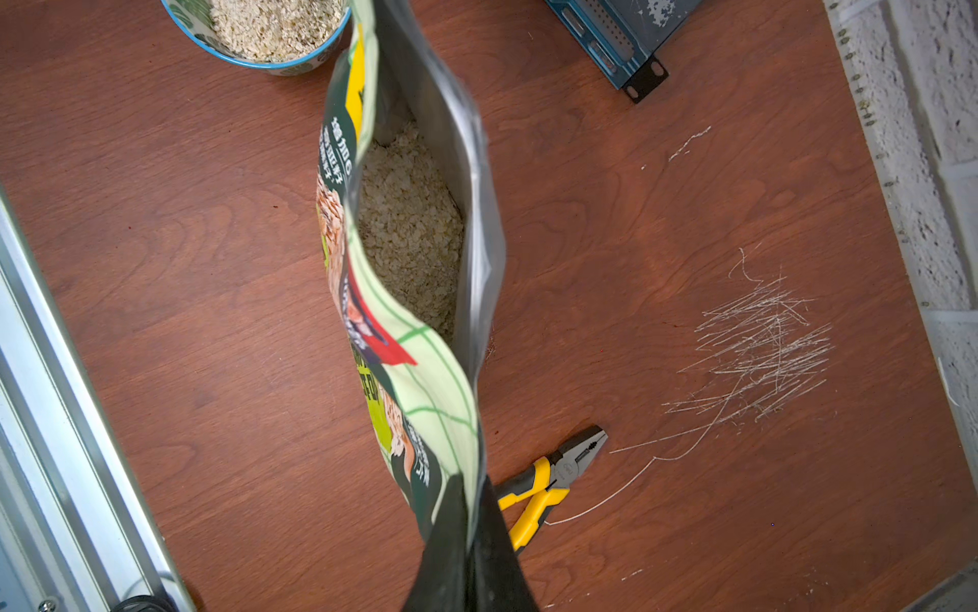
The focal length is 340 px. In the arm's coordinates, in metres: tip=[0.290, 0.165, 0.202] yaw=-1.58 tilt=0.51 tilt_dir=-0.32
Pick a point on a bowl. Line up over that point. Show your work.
Bowl: at (201, 32)
Going straight down, the gripper lands at: (436, 369)
Offset right in the picture ≈ -0.154 m
Offset up in the picture ≈ 0.211 m
Picture right, in the arm's axes = (cos(yaw), sin(yaw)) = (cos(-1.58), sin(-1.58)) = (-0.009, -1.000)
Picture up, in the arm's axes = (-sin(yaw), cos(yaw)) = (1.000, -0.009)
Move = offset right × picture right + offset up × picture up = -0.154 × (-0.009, -1.000) + 0.211 × (1.000, -0.009) = (0.212, 0.152) m
New position = tip + move = (0.290, 0.165) + (0.212, 0.152) = (0.502, 0.317) m
Length of the move = √(0.212² + 0.152²) = 0.261 m
Lined up before moving (within 0.02 m)? 0.261 ≥ 0.02, so no
